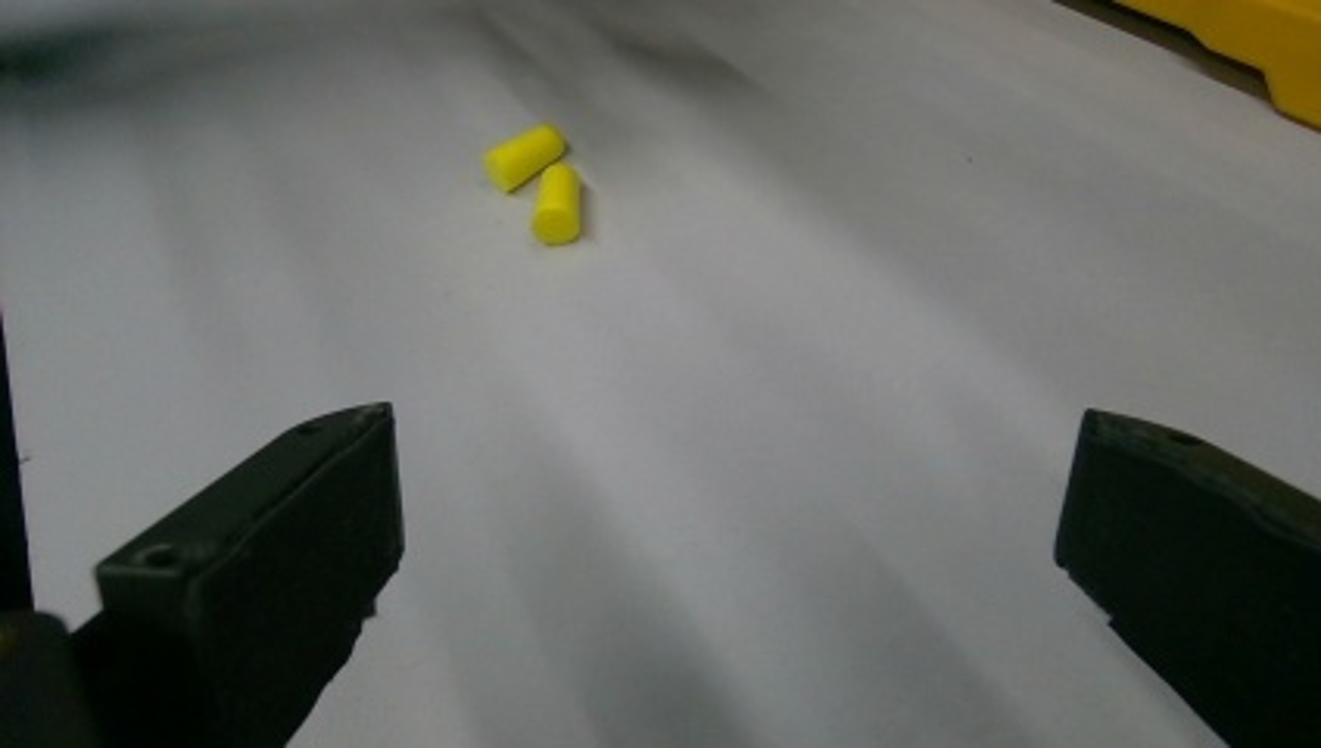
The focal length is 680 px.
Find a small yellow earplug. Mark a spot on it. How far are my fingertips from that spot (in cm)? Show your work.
Where the fingertips would meet: pixel (713, 413), depth: about 11.2 cm
Small yellow earplug: pixel (531, 151), depth: about 19.7 cm
Forward = object depth - fingertip depth = 19.7 - 11.2 = 8.5 cm
Right of the fingertips: about -4.6 cm
Down from the fingertips: about -7.1 cm
Straight-line distance = sqrt(forward^2 + right^2 + down^2) = sqrt(8.5^2 + (-4.6)^2 + (-7.1)^2) = 12.0 cm
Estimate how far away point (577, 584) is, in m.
0.132
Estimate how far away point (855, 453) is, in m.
0.140
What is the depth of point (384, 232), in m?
0.198
